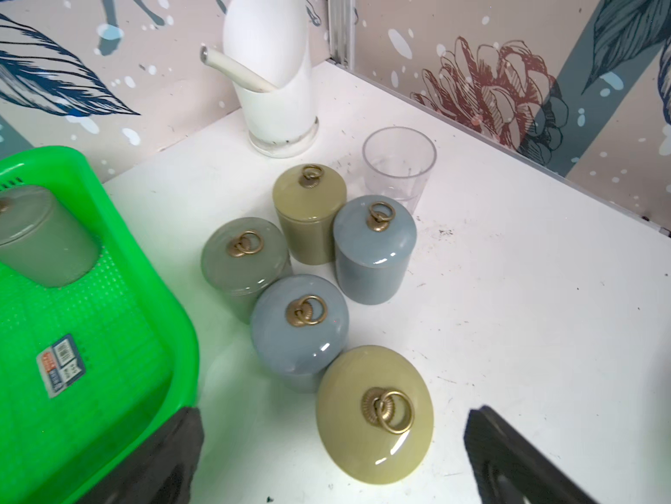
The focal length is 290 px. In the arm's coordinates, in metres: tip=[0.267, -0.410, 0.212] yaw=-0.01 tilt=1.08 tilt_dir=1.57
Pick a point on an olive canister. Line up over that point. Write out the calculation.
Olive canister: pixel (372, 415)
Where the gripper would land: (338, 443)
Gap right in the image ≈ 0.022 m
Gap up in the image ≈ 0.013 m
Image right, in the arm's axes = (cos(yaw), sin(yaw)) = (cos(-0.01), sin(-0.01)) = (1.000, -0.010)
Image up, in the arm's axes = (-sin(yaw), cos(yaw)) = (0.010, 1.000)
Move = gap right * image right + gap up * image up = 0.022 * (1.000, -0.010) + 0.013 * (0.010, 1.000) = (0.022, 0.013) m
Goal = tip + move = (0.267, -0.410) + (0.022, 0.013) = (0.289, -0.397) m
Distance to move = sqrt(0.022^2 + 0.013^2) = 0.026 m
Lined up to begin with (within 0.02 m)? 0.026 >= 0.02, so no
